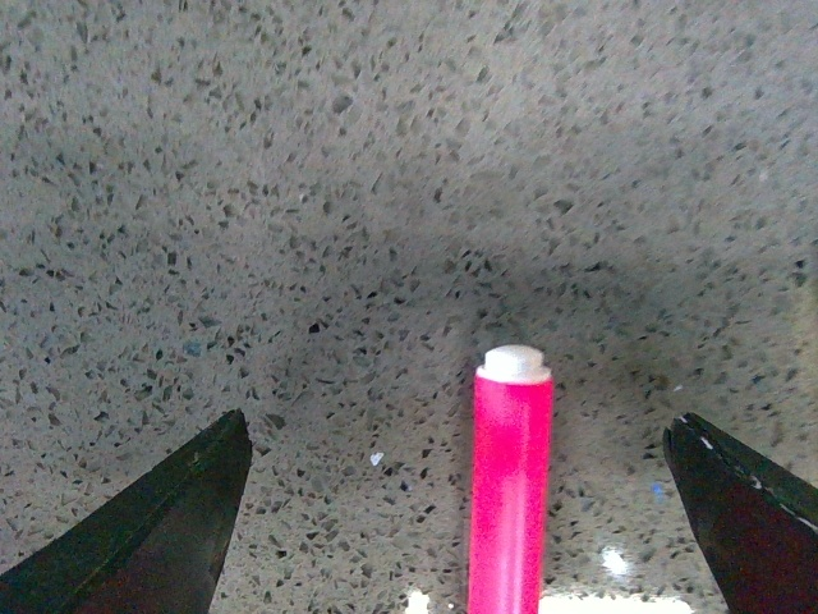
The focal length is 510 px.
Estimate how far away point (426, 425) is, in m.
0.113
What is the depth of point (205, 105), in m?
0.108
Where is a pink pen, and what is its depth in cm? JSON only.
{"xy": [513, 384], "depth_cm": 10.1}
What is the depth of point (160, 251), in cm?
11.1
